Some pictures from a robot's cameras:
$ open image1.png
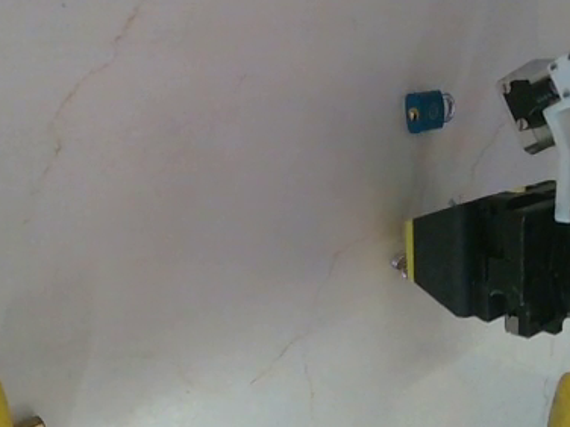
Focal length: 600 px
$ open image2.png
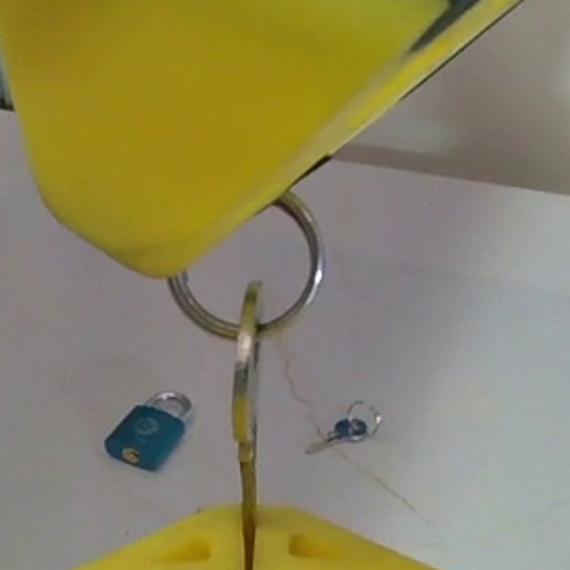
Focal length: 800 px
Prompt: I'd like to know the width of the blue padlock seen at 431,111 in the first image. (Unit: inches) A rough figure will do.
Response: About 1 inch

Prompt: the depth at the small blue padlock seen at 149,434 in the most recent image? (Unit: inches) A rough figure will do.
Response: About 13 inches

